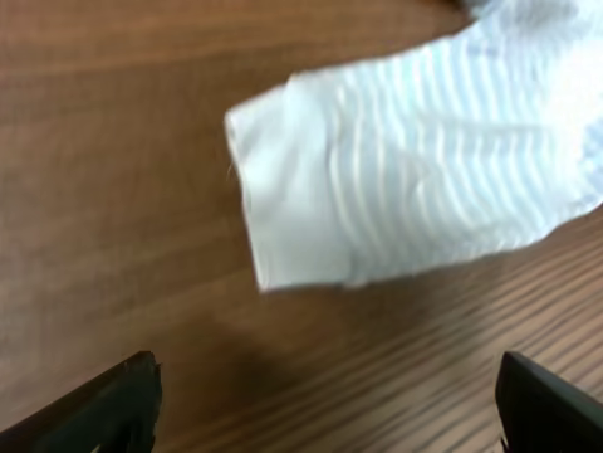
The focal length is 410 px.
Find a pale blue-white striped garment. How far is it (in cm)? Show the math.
Location: (422, 155)
Endpoints: (428, 44), (505, 249)
Size in pixels = sqrt((505 - 428)^2 + (249 - 44)^2) = 219 px
True size: about 10.4 cm
Distance = focal length * true size / size in pixels = 410 * 10.4 / 219 = 19.5 cm
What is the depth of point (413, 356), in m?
0.17
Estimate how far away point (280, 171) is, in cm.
15.4
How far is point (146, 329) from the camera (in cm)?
13.1
